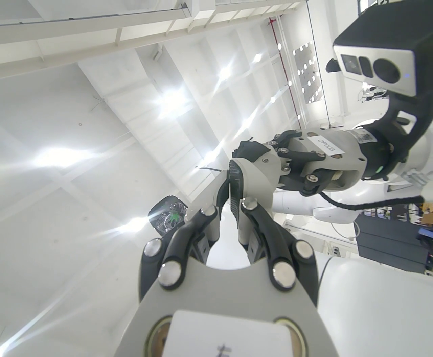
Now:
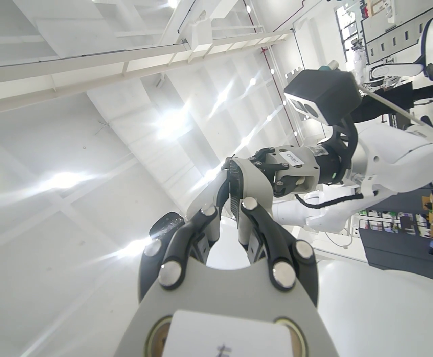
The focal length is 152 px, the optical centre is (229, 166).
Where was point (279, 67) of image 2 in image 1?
[288, 41]
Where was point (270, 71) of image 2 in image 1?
[277, 46]
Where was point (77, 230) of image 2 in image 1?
[78, 207]
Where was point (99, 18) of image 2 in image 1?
out of view
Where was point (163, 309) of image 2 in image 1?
on the gripper
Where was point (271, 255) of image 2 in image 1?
on the gripper
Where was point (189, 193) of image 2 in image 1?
[189, 175]
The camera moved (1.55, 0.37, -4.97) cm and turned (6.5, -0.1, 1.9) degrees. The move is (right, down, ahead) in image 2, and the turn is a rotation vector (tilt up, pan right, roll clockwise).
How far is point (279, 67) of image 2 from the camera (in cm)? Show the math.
Match in image 1: (288, 41)
Lens distortion: small
Without the rotation = (288, 41) rotated by (-6.5, 0.1, -1.9) degrees = (280, 66)
Disparity in x = 280 - 279 = 1 px, too small to triangulate
Estimated depth ≈ 611.0 cm
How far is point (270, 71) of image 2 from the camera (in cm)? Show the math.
Match in image 1: (277, 46)
Lens distortion: small
Without the rotation = (277, 46) rotated by (-6.5, 0.1, -1.9) degrees = (270, 70)
Disparity in y = 70 - 71 = -1 px, too small to triangulate
Estimated depth ≈ 612.3 cm
